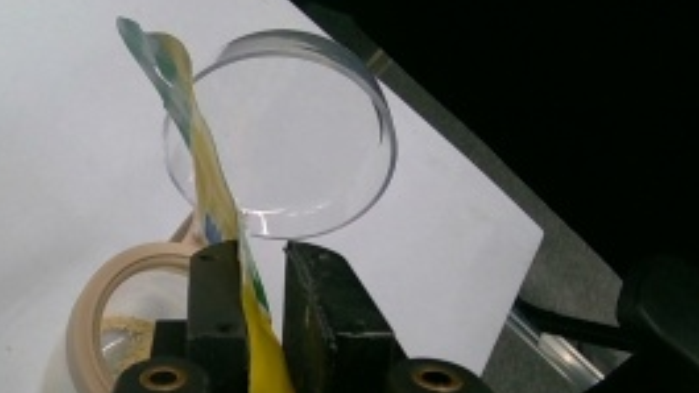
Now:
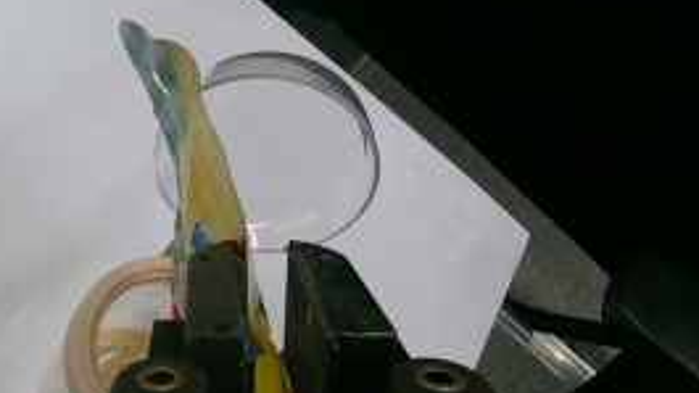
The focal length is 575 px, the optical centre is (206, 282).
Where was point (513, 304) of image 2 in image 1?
[522, 305]
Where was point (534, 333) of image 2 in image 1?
[543, 335]
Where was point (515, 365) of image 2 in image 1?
[522, 366]
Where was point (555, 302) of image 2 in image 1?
[565, 304]
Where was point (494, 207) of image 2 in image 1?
[508, 203]
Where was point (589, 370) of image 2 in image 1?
[597, 373]
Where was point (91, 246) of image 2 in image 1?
[97, 232]
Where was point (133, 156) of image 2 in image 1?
[142, 142]
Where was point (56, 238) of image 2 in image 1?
[62, 223]
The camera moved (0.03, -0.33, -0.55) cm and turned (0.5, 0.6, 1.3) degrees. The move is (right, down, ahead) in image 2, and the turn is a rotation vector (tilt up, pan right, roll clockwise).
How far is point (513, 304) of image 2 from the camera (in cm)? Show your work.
Match in image 1: (522, 305)
Lens distortion: small
Corrected for the turn = (522, 305) rotated by (-0.5, -0.6, -1.3) degrees = (515, 303)
Disparity in x = 515 - 513 = 2 px, too small to triangulate
Estimated depth: about 140.2 cm
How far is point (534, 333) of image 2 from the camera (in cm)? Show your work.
Match in image 1: (543, 335)
Lens distortion: small
Corrected for the turn = (543, 335) rotated by (-0.5, -0.6, -1.3) degrees = (536, 332)
Disparity in x = 536 - 534 = 2 px, too small to triangulate
Estimated depth: about 140.4 cm
